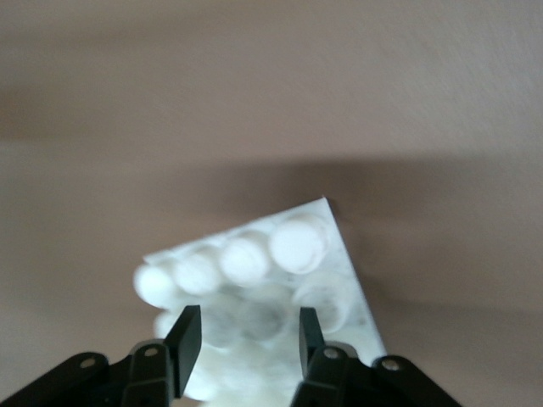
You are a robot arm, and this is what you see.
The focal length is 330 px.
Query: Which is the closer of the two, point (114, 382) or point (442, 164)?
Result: point (114, 382)
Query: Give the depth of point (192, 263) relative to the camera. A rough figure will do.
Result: 6 inches
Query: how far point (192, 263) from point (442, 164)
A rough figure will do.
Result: 5 inches
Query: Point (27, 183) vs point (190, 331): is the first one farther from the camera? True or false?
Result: true
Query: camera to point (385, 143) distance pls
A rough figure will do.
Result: 6 inches
